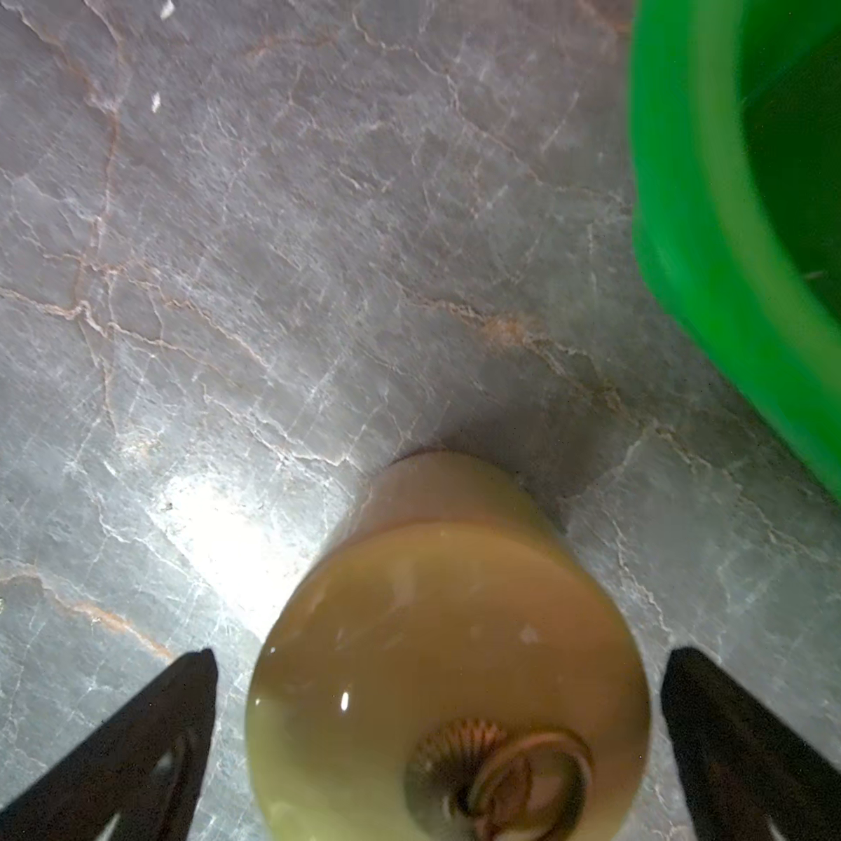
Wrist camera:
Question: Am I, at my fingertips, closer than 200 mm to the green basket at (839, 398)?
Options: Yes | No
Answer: Yes

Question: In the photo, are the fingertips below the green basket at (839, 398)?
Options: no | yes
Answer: yes

